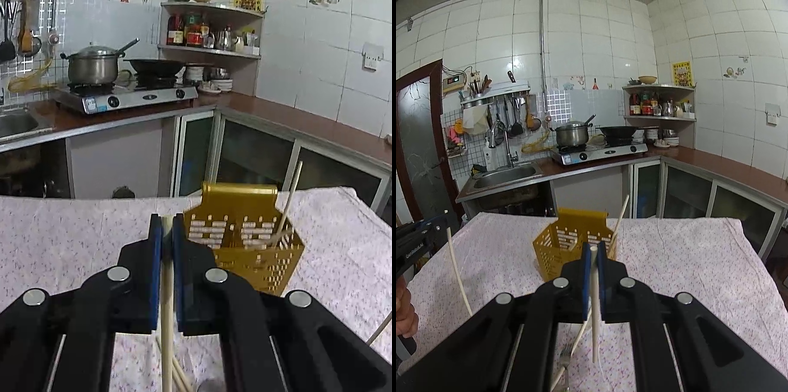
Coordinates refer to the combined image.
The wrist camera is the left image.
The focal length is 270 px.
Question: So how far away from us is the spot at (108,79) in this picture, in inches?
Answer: 43.5 inches

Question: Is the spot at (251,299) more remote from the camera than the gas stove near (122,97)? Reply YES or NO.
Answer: NO

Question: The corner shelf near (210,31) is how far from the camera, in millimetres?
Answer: 1695 millimetres

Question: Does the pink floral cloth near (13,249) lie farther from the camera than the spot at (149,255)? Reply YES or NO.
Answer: YES

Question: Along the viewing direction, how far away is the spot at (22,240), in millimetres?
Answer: 406 millimetres

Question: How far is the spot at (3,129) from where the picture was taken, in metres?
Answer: 0.914 metres

